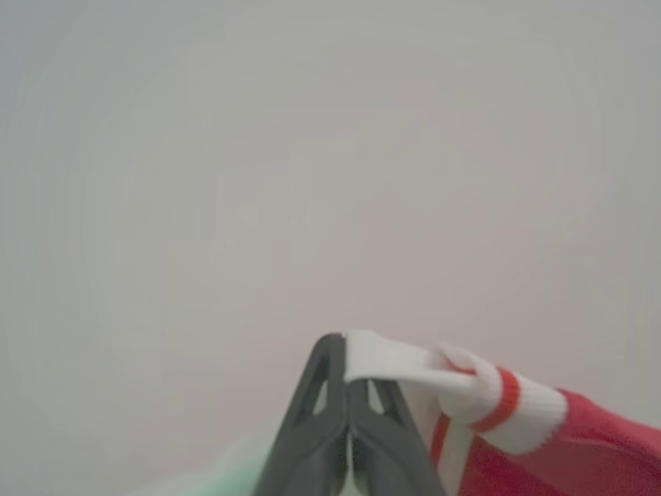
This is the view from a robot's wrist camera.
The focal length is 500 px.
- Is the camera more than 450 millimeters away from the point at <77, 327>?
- No
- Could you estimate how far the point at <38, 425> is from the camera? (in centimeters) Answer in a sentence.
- The distance between the lens and the point at <38, 425> is 23 centimeters.
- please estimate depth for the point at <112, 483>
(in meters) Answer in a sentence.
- The depth of the point at <112, 483> is 0.24 meters.
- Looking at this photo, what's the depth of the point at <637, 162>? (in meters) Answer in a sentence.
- From the viewpoint of this photo, the point at <637, 162> is 0.33 meters away.
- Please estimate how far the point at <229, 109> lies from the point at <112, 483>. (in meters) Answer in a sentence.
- As the crow flies, the point at <229, 109> to the point at <112, 483> is 0.20 meters.
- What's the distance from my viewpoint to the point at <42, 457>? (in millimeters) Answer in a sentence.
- The camera is separated from the point at <42, 457> by 235 millimeters.
